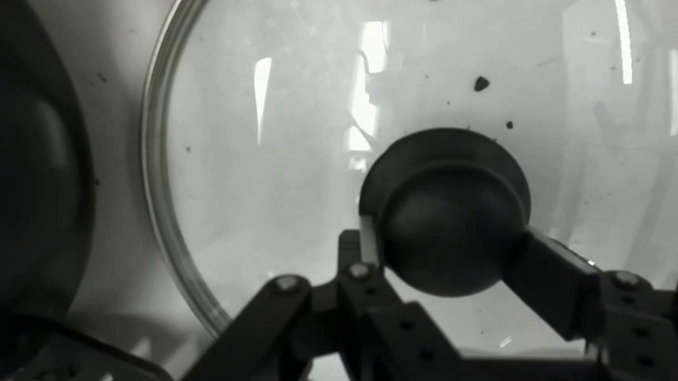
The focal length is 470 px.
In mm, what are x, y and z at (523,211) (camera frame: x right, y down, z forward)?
(64, 7, 159)

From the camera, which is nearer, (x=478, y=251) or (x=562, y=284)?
(x=562, y=284)

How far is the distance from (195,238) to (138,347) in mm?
76

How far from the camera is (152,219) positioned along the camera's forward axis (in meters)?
0.215

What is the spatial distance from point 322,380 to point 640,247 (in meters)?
0.161

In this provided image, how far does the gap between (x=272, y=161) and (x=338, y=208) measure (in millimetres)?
36

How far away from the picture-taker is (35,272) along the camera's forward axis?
0.190 metres

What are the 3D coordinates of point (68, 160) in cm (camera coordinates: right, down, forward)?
(-11.0, -1.2, 19.4)

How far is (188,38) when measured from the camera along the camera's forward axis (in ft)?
0.636

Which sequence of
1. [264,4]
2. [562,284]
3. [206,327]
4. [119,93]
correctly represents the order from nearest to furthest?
1. [562,284]
2. [264,4]
3. [119,93]
4. [206,327]

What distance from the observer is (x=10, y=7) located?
0.580 ft

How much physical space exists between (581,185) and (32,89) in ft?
0.719

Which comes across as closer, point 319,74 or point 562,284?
point 562,284

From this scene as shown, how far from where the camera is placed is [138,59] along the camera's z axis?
20.0cm

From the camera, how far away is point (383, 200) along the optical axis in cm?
16.2

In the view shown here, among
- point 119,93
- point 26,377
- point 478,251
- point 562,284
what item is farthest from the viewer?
point 26,377

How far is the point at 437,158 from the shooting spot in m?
0.162

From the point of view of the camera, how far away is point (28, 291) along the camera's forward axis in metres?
0.190

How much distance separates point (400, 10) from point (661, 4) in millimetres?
96

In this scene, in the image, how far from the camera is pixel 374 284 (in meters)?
0.120

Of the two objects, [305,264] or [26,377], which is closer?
[305,264]

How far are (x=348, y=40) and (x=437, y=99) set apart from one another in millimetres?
43

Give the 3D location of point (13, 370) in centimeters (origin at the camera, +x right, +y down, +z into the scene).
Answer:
(-13.5, 7.5, 19.9)
